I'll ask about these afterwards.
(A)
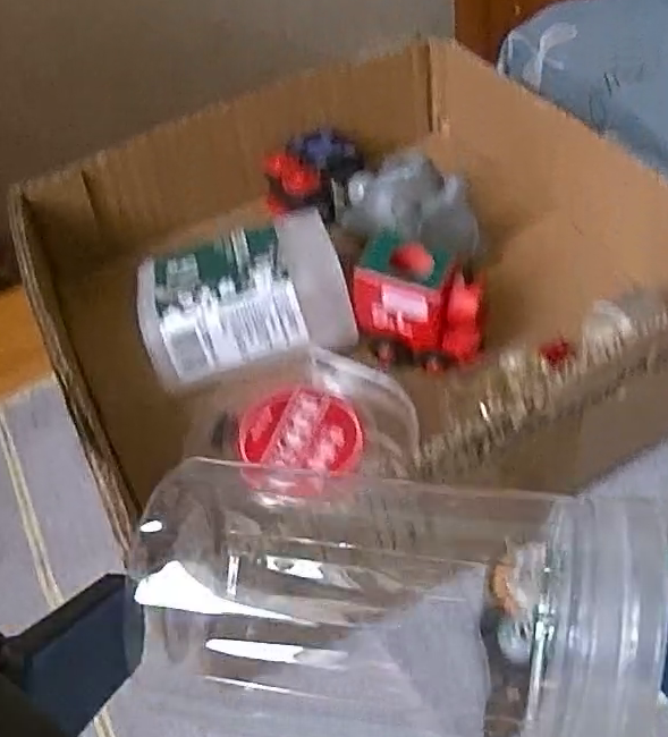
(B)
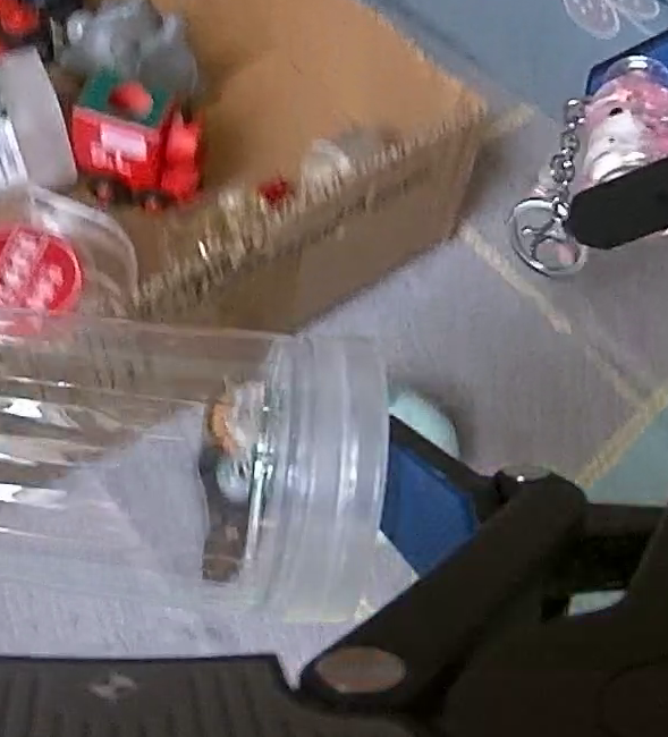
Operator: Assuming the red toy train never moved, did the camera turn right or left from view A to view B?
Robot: right
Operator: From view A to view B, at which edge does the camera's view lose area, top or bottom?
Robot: top
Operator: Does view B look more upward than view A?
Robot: no
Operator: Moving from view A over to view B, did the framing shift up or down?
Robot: down
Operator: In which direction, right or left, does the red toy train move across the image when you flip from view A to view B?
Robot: left
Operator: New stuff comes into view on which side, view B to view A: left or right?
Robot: left
